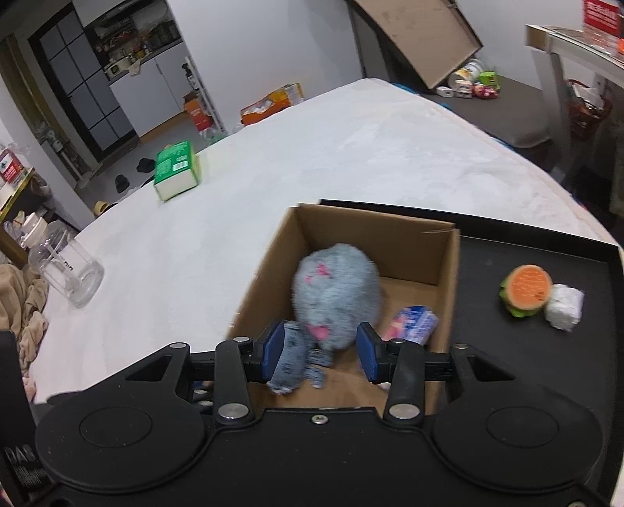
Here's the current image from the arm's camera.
Ranking the denim toy at pixel x=288, y=363 and the surface at x=263, y=180 by depth, the farther comes out as the surface at x=263, y=180.
The distance separating the denim toy at pixel x=288, y=363 and the surface at x=92, y=151 is roughly 3591 mm.
For the surface at x=488, y=177 versus the surface at x=336, y=110, closer to the camera is the surface at x=488, y=177.
Looking through the camera, the surface at x=92, y=151 is about 2401 mm away.
In camera coordinates, the surface at x=187, y=234 has a depth of 477 mm.
The z-distance from the camera to the surface at x=515, y=161 is 371 mm.
